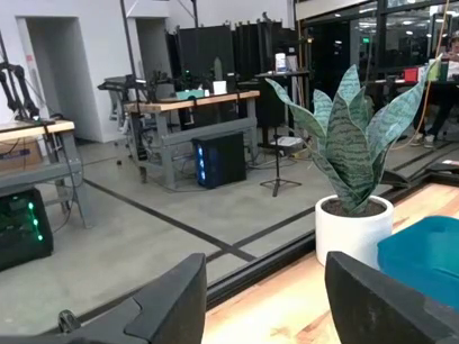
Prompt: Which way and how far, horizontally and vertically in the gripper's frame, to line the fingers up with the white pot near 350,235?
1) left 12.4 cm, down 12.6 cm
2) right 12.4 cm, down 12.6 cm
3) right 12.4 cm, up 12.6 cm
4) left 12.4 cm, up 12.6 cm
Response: 2

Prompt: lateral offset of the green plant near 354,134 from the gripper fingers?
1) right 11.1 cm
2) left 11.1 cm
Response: 1

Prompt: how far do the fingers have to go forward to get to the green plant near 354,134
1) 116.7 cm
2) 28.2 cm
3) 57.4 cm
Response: 2

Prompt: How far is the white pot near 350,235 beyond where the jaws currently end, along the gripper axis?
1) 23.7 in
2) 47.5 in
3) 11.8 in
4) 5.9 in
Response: 3

